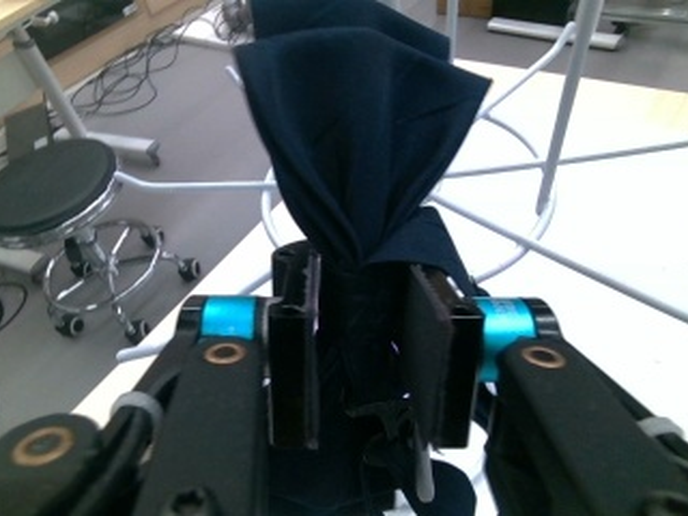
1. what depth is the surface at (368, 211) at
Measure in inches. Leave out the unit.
3.7
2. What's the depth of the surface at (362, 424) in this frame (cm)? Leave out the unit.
9.5
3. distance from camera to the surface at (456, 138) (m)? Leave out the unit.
0.100
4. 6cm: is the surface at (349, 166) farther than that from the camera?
yes
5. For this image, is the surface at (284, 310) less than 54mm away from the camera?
no
